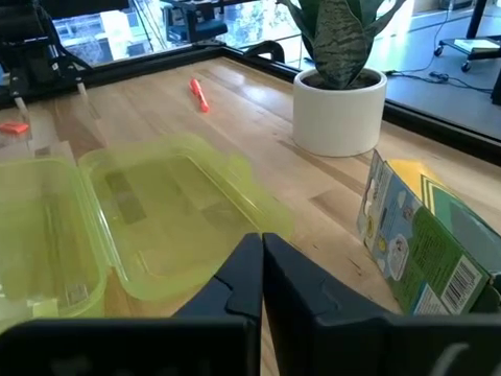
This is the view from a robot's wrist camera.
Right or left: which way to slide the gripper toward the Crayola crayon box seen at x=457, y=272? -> right
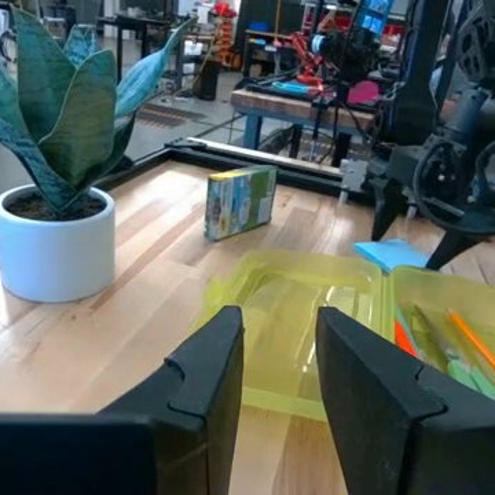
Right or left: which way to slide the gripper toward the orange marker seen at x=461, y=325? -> right
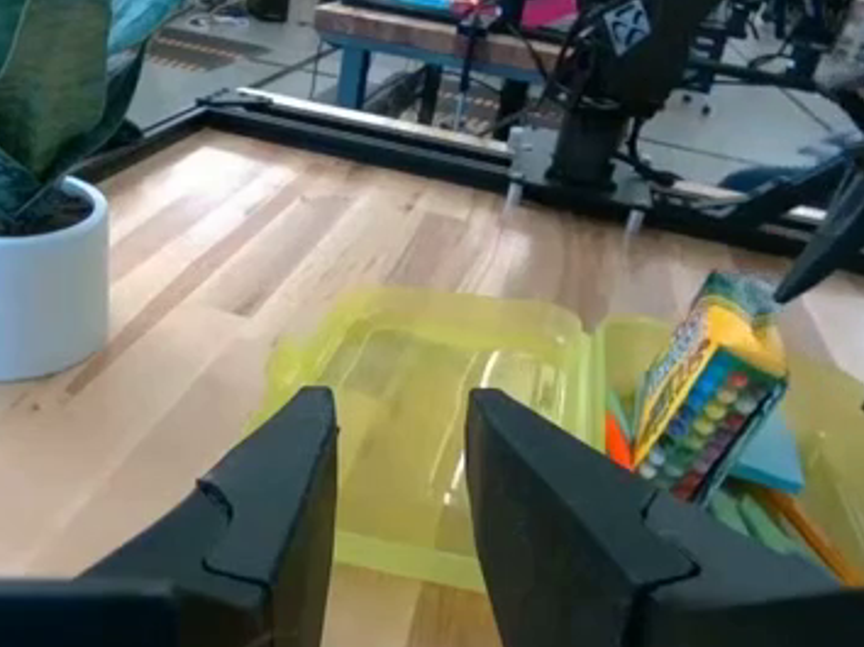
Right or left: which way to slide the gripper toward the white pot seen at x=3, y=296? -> left
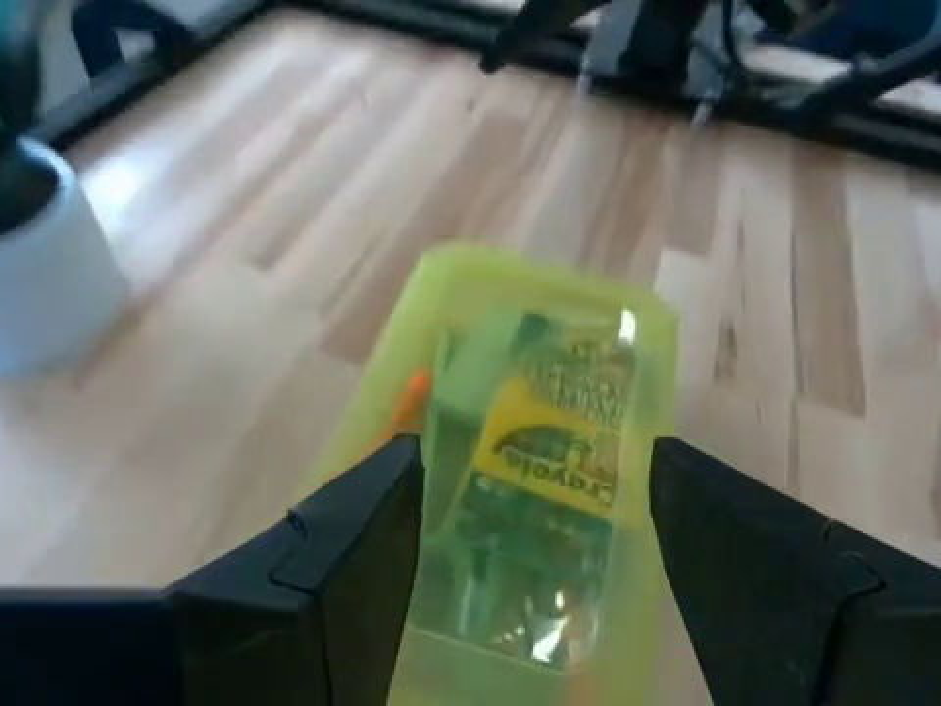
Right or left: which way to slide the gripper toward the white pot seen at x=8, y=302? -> left
